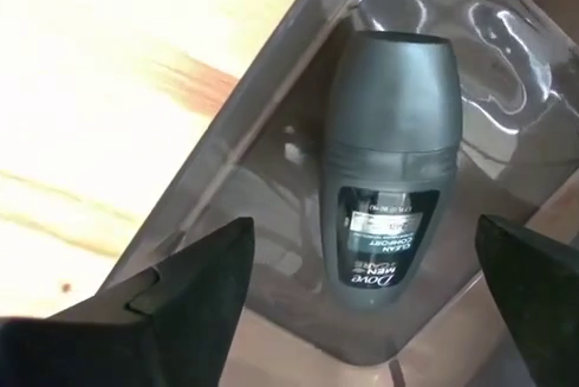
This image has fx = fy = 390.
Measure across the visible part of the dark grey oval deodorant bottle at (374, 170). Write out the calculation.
Real size ≈ 4.2 cm
Edge pixels: (323, 165), (453, 178)
Size in the image = √((453 - 323)² + (178 - 165)²) = 131 px
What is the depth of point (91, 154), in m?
0.154
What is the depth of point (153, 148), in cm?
15.5
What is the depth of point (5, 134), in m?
0.150
